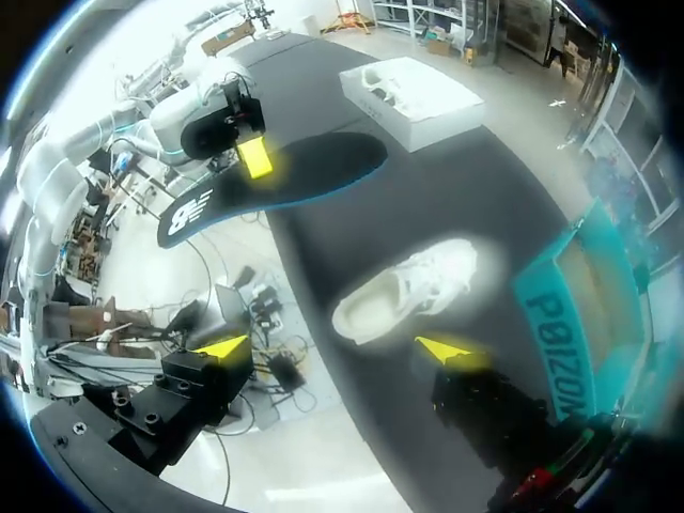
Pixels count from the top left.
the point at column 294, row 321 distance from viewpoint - 43.5 inches
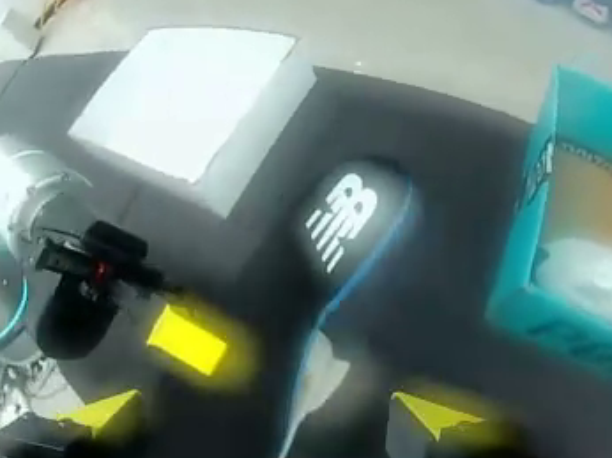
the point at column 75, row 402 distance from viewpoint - 52.1 inches
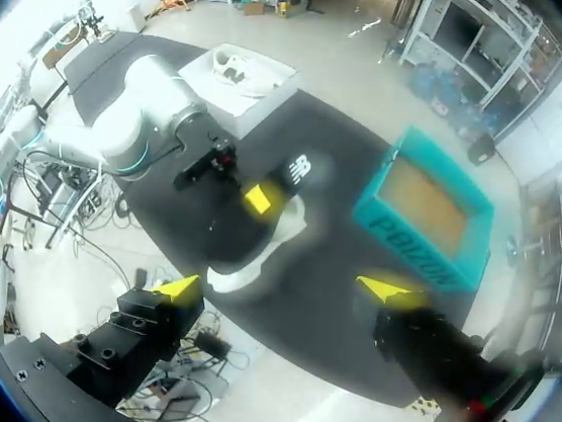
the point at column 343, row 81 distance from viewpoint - 70.9 inches
